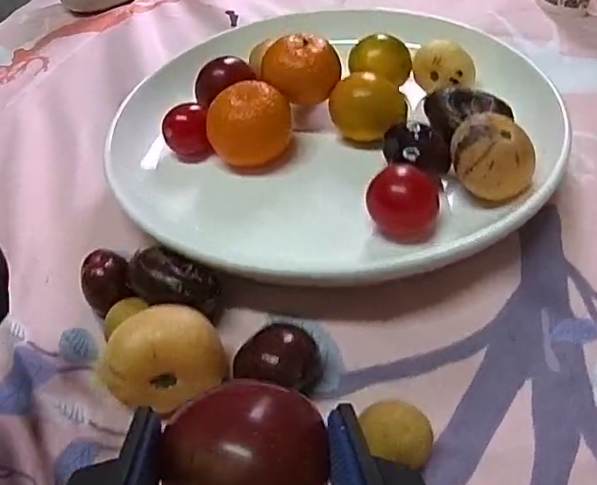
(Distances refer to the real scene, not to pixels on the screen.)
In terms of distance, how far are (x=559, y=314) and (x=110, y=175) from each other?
22.4cm

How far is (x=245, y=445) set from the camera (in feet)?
0.356

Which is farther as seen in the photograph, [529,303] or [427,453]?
[529,303]

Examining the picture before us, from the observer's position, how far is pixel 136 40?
46.2 cm

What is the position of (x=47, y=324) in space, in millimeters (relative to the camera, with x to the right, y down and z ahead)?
(-122, 39, 242)

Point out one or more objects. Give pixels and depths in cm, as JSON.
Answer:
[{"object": "yellow fruit", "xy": [164, 359], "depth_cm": 18.4}, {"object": "dark red plum", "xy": [247, 458], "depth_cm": 10.7}, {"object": "white plate", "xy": [300, 230], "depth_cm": 26.0}]

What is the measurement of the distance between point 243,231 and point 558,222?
0.523 ft

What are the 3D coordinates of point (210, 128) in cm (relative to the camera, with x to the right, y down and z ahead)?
(-4.6, -6.2, 28.4)

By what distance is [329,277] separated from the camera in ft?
0.665

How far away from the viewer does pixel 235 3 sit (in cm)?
48.7

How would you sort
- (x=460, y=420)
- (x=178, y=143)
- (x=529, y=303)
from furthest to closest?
(x=178, y=143)
(x=529, y=303)
(x=460, y=420)

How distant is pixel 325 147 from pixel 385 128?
0.037 meters

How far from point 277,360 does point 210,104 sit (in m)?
0.182

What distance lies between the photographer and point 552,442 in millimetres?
174

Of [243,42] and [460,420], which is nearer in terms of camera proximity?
[460,420]

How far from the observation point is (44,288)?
0.261 meters

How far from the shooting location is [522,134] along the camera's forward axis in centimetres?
24.0

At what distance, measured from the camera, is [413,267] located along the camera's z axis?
202 mm
